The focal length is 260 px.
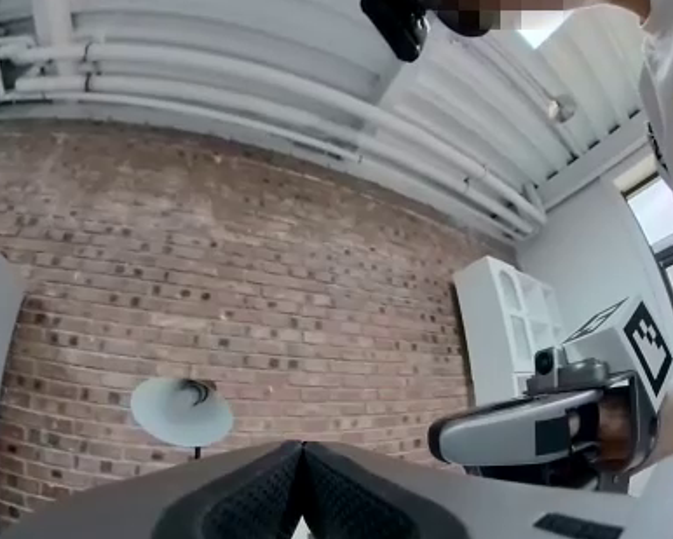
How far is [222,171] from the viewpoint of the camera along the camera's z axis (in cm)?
125.4

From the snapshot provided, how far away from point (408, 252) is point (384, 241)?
0.19m

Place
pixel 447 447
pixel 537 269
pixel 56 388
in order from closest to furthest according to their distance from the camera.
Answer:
1. pixel 447 447
2. pixel 56 388
3. pixel 537 269

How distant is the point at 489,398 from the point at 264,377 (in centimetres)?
115.7

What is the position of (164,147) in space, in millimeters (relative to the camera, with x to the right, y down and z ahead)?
(-862, -673, 1166)

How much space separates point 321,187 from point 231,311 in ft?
3.03

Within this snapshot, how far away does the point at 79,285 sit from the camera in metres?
0.70

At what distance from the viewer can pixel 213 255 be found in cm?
101.9

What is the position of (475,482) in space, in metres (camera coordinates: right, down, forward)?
(0.039, 0.054, 0.053)

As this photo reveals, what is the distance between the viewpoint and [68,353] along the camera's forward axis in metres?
0.58

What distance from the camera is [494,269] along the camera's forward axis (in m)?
1.42

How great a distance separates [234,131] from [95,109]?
0.84 metres

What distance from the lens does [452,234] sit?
6.617 ft

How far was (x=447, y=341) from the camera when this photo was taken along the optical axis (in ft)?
4.75

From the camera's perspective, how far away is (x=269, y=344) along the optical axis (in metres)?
0.96

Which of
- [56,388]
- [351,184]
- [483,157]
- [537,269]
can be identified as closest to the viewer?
[56,388]

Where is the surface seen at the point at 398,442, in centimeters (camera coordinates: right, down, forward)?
(29.9, 75.2, 101.5)

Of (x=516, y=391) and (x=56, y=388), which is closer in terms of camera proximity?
(x=56, y=388)

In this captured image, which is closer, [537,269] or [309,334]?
[309,334]

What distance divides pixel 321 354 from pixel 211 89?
1.36 meters

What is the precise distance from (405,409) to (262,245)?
3.294 feet

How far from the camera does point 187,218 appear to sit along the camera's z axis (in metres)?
1.04

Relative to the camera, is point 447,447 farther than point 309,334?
No
